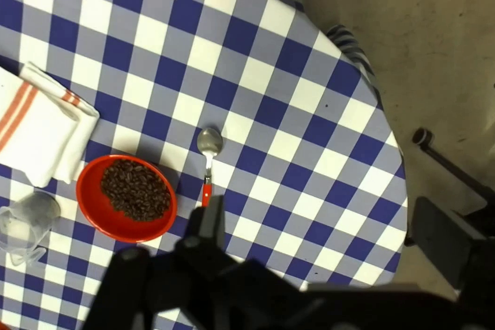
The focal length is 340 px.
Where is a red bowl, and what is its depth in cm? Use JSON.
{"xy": [130, 231], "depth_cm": 59.0}
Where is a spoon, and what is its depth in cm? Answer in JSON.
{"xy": [209, 142], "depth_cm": 52.2}
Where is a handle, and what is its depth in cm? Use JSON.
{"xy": [207, 188], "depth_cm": 57.5}
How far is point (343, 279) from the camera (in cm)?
65.4
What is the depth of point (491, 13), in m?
1.150
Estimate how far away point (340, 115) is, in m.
0.520
